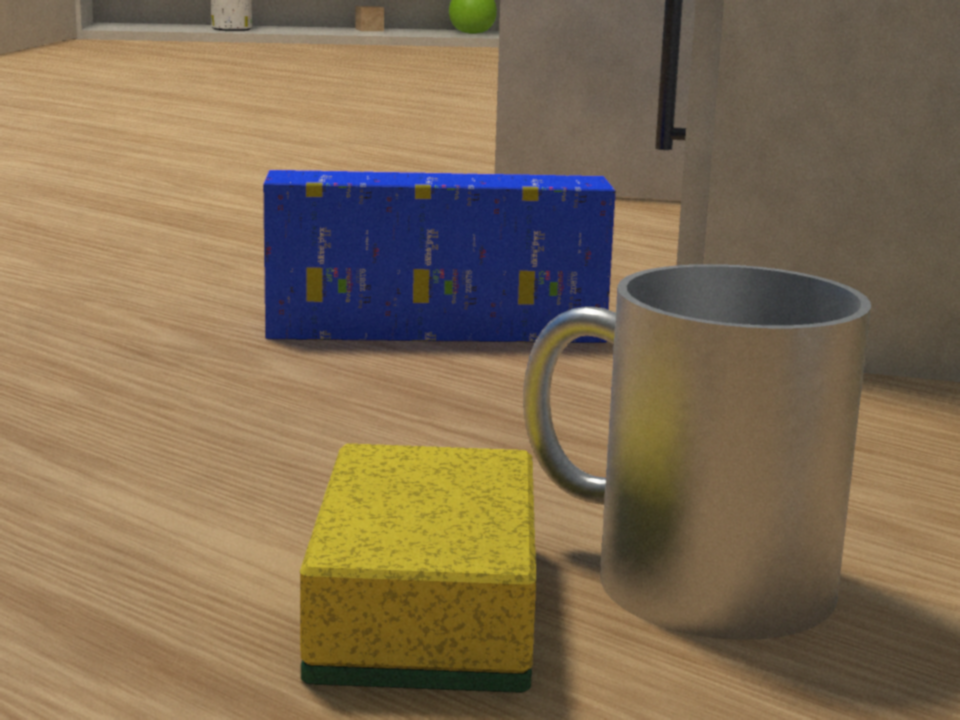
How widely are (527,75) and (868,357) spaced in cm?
49.6

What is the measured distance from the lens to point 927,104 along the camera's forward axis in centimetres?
69.9

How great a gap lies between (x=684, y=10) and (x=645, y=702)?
2.589ft

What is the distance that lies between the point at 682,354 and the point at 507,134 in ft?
2.45

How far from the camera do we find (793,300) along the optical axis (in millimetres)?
503

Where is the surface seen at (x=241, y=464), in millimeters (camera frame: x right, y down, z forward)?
(-98, 43, 595)

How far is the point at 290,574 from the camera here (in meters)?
0.50

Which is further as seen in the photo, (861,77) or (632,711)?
(861,77)

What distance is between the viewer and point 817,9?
0.70 metres

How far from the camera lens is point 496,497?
0.47 meters

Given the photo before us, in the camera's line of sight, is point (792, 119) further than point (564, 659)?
Yes

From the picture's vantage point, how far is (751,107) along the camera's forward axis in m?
0.72

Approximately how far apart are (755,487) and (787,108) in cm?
31.9

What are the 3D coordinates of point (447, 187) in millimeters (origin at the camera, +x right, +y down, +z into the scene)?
(-17, -89, 748)

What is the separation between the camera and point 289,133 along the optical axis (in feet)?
4.75

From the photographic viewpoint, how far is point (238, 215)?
1.06m

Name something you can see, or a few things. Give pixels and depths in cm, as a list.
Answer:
- sponge [422,571]: 41.9 cm

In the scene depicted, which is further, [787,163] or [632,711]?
[787,163]
